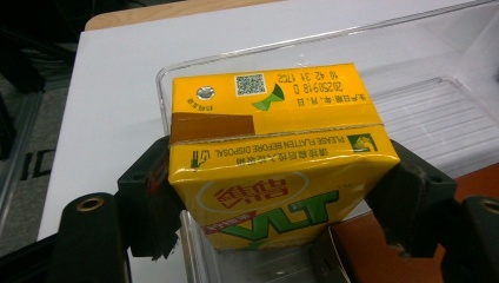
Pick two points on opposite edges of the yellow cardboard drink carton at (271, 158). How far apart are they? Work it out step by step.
Real size ≈ 5.6 cm
Opposite edges: (170, 167), (392, 149)
Size in the image = √((392 - 170)² + (167 - 149)²) = 223 px
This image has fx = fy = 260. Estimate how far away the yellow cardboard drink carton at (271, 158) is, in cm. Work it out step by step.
Depth = focal length × real size / size in the image = 260 × 5.6 / 223 = 6.5 cm
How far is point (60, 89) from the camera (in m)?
1.159
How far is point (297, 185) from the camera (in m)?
0.069
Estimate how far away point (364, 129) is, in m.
0.066
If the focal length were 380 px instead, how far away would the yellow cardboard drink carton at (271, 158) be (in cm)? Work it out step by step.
Depth = focal length × real size / size in the image = 380 × 5.6 / 223 = 9.5 cm
